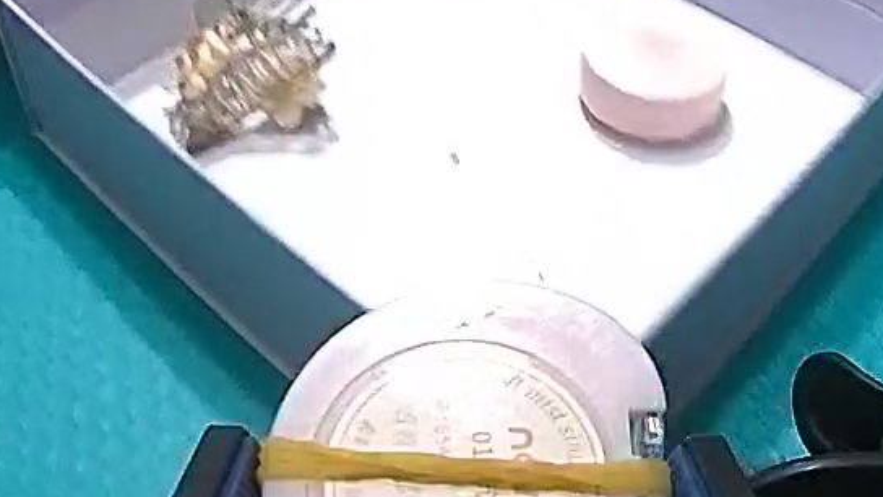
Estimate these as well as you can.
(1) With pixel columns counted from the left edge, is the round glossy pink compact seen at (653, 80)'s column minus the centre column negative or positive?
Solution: positive
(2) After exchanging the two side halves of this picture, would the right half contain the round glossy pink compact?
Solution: no
